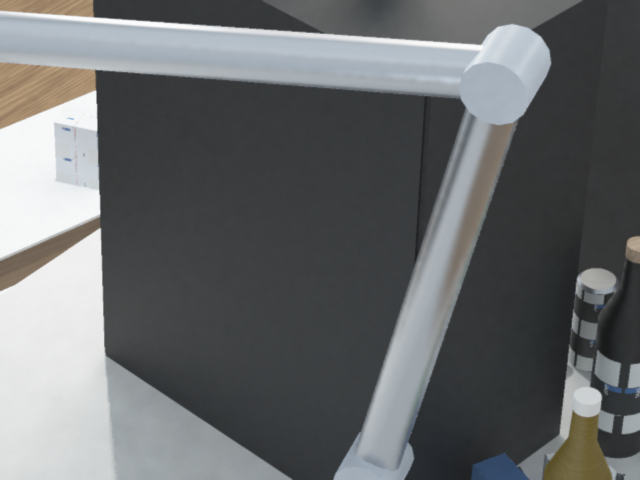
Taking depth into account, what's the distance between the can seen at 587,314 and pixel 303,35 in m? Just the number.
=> 0.79
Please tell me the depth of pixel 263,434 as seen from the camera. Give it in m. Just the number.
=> 2.95
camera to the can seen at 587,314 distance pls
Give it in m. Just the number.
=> 3.07
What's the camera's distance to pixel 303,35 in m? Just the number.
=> 2.42
